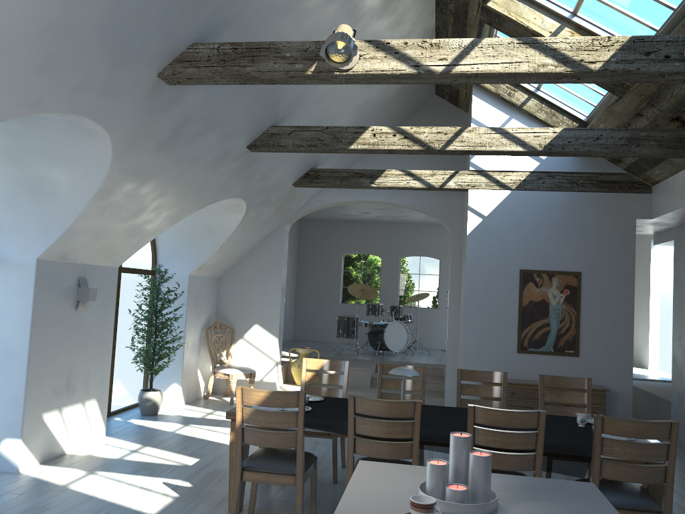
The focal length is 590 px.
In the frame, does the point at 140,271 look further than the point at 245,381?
No

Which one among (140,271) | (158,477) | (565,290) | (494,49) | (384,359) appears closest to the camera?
(494,49)

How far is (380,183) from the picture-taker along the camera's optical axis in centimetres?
786

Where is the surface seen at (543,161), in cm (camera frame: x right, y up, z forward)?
(255, 121, 753)

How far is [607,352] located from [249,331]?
5.12 meters

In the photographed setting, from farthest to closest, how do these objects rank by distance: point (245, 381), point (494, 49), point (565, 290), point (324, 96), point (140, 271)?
point (245, 381) > point (140, 271) > point (565, 290) > point (324, 96) > point (494, 49)

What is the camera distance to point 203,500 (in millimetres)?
4575

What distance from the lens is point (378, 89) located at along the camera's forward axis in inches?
287

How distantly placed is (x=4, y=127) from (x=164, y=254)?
4067mm

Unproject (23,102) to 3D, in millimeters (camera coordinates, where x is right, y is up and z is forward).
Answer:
(-1890, 916, 3510)

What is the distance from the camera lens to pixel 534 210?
751cm

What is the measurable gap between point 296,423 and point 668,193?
530 cm

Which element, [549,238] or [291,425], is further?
[549,238]

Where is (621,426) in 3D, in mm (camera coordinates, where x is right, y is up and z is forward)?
(1643, -998, 3490)

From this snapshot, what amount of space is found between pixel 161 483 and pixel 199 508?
0.67 meters

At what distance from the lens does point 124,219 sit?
559 centimetres

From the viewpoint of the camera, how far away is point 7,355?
16.7 feet

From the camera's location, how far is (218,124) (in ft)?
17.4

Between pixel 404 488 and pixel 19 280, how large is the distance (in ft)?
13.7

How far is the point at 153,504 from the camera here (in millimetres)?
4437

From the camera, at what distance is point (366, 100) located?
24.1 ft

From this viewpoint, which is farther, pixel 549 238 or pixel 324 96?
pixel 549 238

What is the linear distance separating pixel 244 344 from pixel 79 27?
652cm
